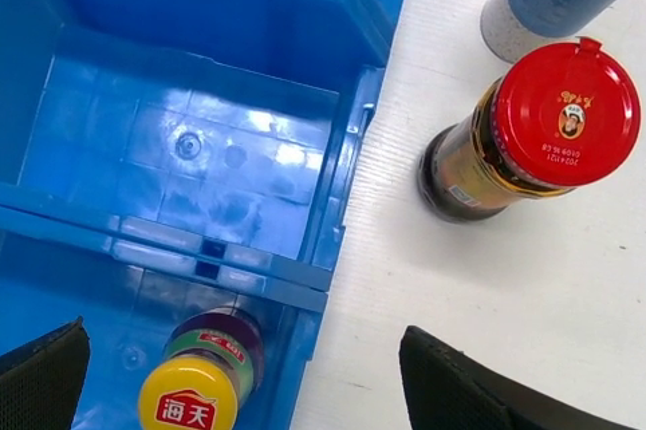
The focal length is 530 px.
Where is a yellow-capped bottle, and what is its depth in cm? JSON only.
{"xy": [193, 395], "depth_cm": 17.3}
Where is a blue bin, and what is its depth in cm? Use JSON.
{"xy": [176, 101], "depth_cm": 36.8}
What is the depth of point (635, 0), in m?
0.369
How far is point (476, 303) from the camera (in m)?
0.366
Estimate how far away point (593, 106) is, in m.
0.232
